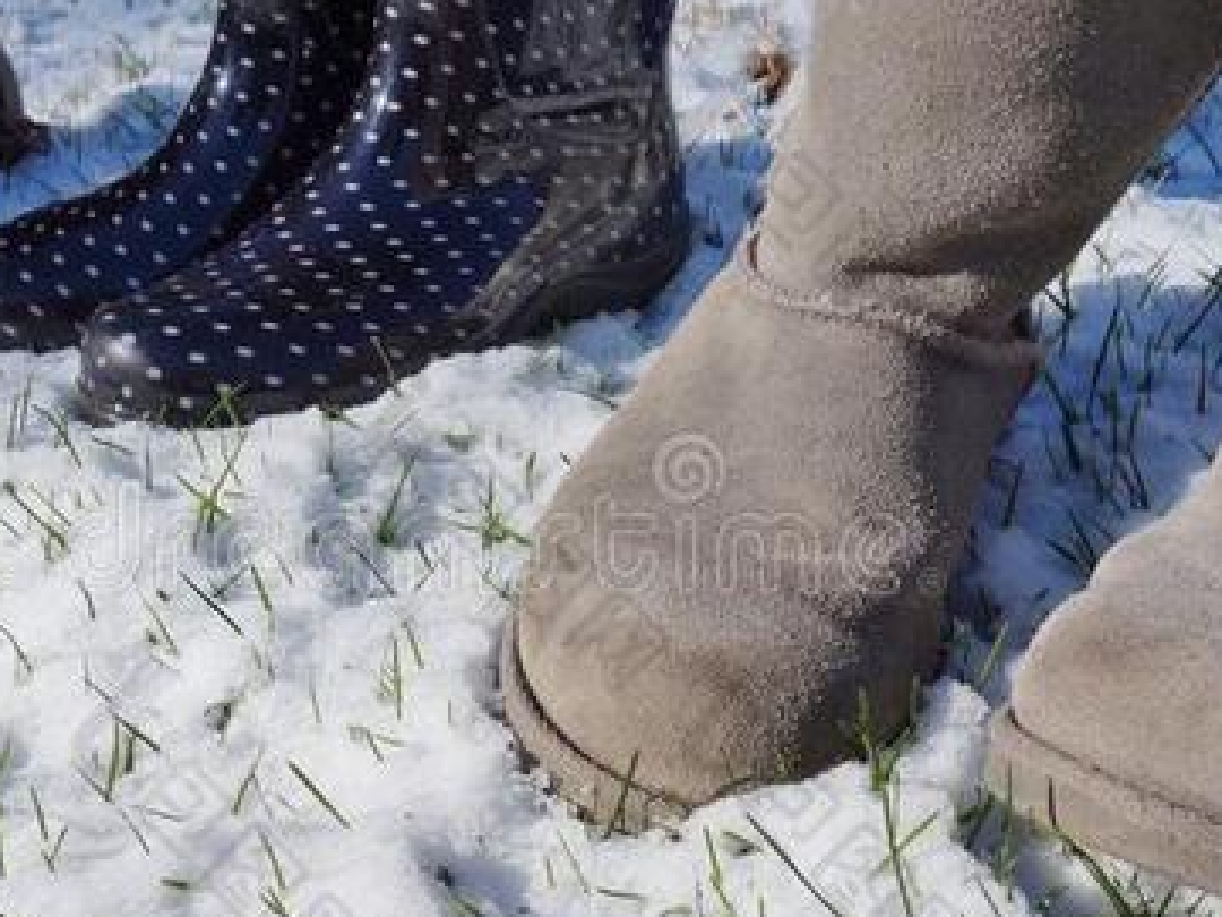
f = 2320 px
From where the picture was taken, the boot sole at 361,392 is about 891 mm away.
